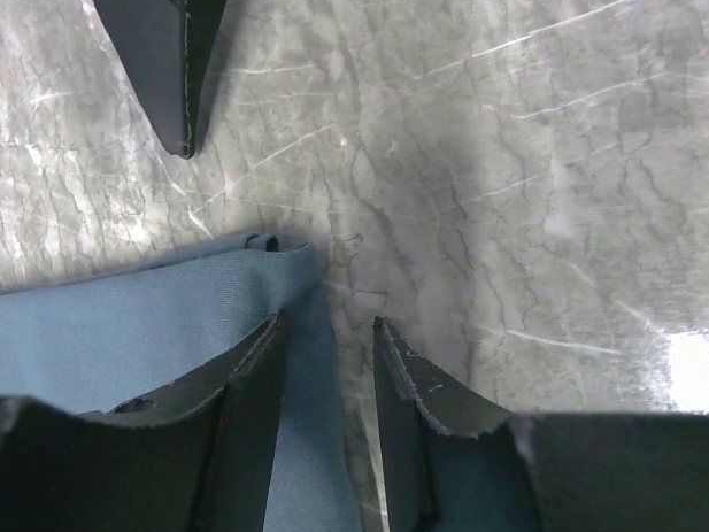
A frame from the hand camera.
How far away from the viewer does the surface at (x=86, y=78) sit in inches?
7.9 inches

If you measured from the camera, would the surface at (x=622, y=345) or the surface at (x=298, y=251) be closer?
the surface at (x=622, y=345)

Compute the depth of the surface at (x=243, y=17) in camera coordinates. Use inches.
6.7 inches

